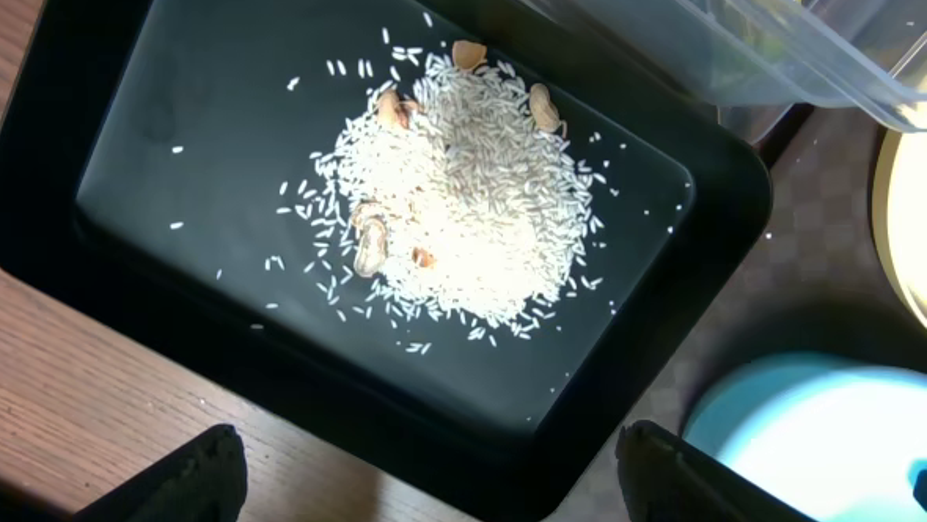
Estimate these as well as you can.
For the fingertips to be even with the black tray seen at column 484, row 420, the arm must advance thirteen centimetres.
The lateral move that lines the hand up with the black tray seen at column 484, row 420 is three centimetres right.
